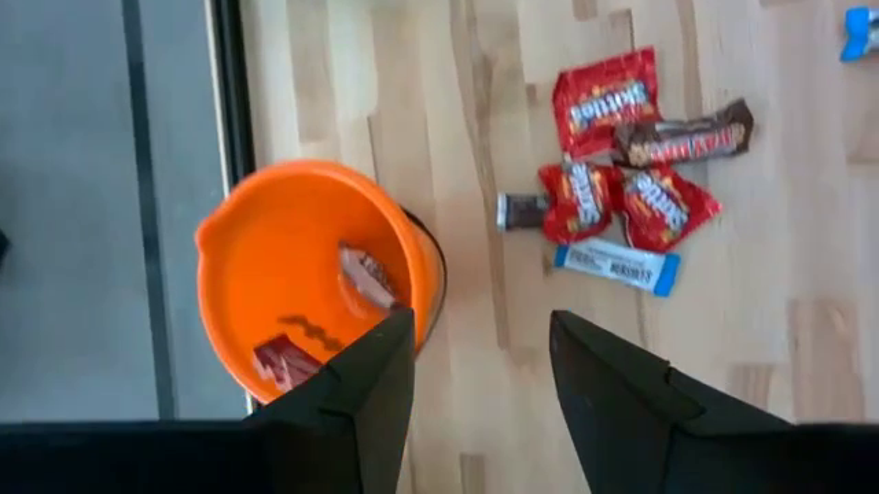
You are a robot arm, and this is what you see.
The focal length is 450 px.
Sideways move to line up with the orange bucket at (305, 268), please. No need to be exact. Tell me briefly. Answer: Roughly 13cm left for the orange bucket at (305, 268).
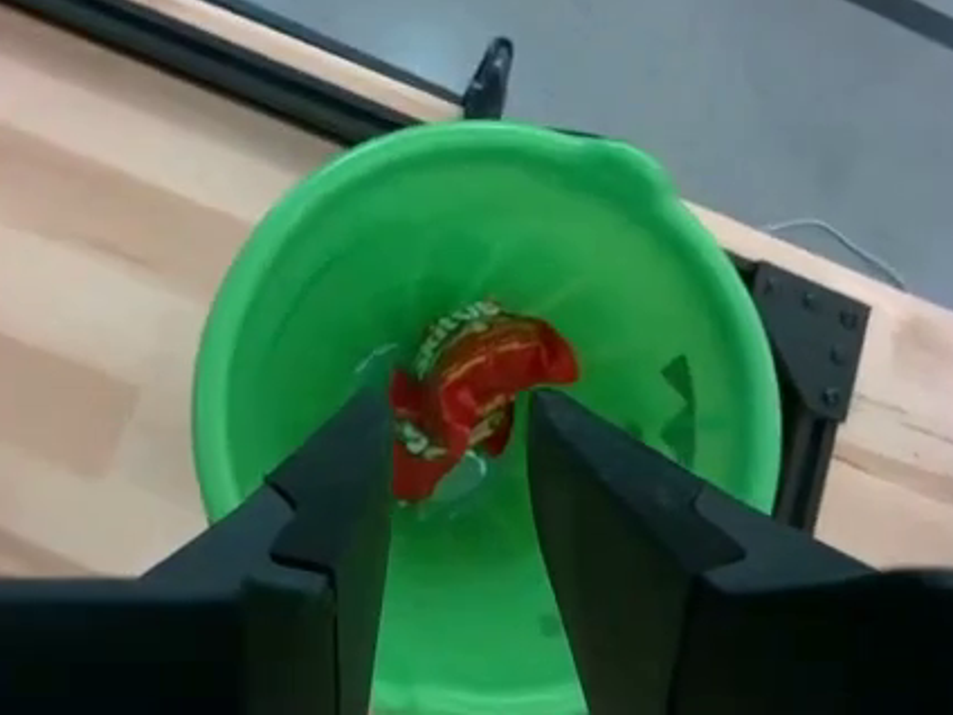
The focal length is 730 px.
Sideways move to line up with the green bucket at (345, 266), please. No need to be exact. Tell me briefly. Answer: Roughly 3cm left for the green bucket at (345, 266).
